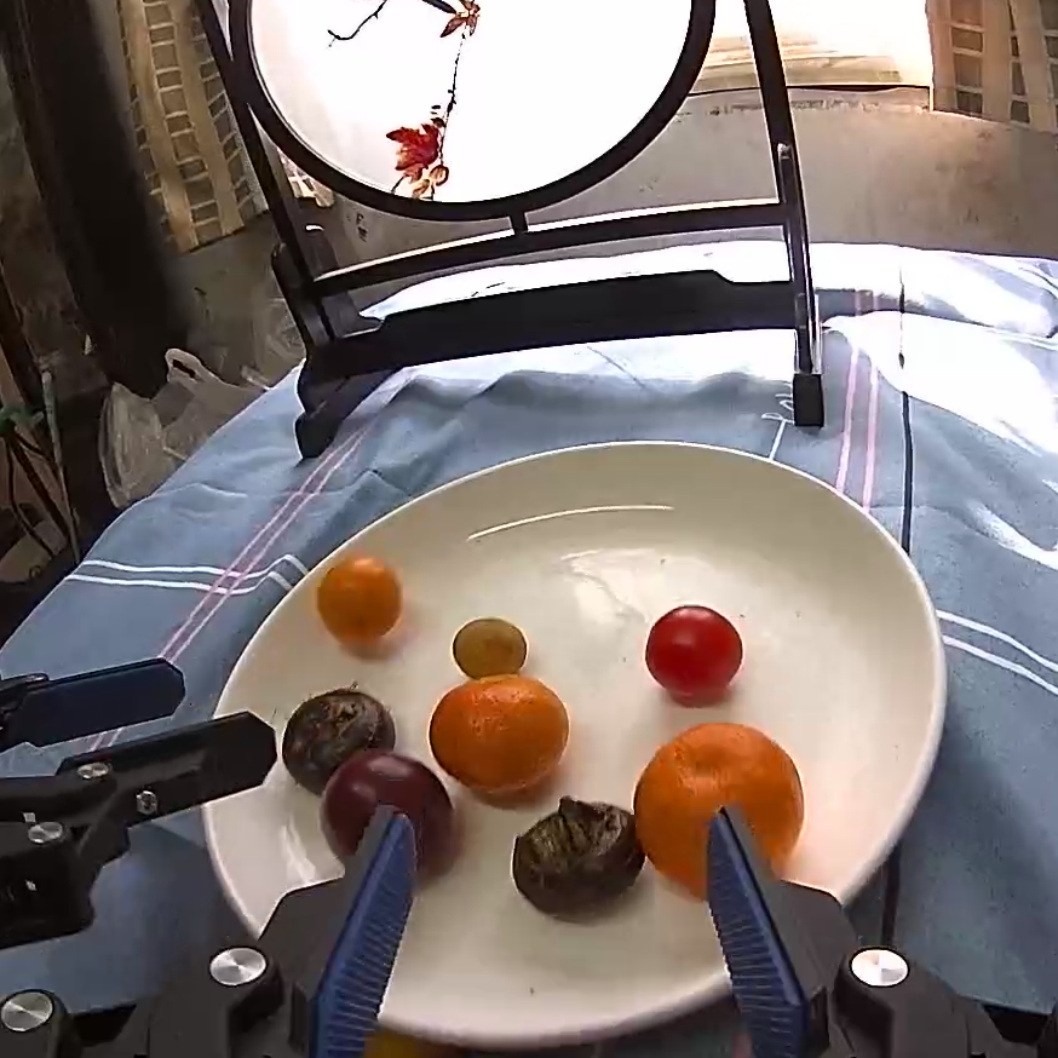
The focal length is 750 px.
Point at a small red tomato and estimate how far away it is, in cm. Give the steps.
Pixel: (695, 650)
Endpoints: (667, 692), (718, 612)
Apparent size = √((718 - 667)² + (692 - 612)²) = 95 px
Real size ≈ 3.1 cm
Distance from the camera = focal length · real size / apparent size = 750 · 3.1 / 95 = 24.5 cm
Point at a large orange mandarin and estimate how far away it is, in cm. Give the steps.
Pixel: (702, 771)
Endpoints: (637, 835), (798, 774)
Apparent size = √((798 - 637)² + (835 - 774)²) = 172 px
Real size ≈ 4.5 cm
Distance from the camera = focal length · real size / apparent size = 750 · 4.5 / 172 = 19.6 cm
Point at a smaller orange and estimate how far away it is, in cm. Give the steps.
Pixel: (360, 596)
Endpoints: (328, 630), (390, 568)
Apparent size = √((390 - 328)² + (630 - 568)²) = 88 px
Real size ≈ 3.6 cm
Distance from the camera = focal length · real size / apparent size = 750 · 3.6 / 88 = 30.7 cm
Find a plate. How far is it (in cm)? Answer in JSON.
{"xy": [588, 541], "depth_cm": 32.1}
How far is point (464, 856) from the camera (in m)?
0.227
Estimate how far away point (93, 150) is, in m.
1.066
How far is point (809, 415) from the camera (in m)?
0.383
